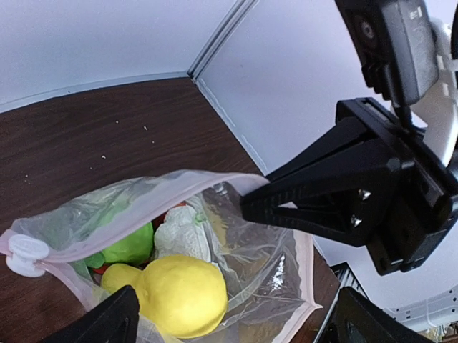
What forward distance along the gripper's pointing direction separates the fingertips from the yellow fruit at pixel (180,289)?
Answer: Roughly 50 mm
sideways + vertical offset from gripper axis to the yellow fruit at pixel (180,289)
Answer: 42 mm left / 54 mm down
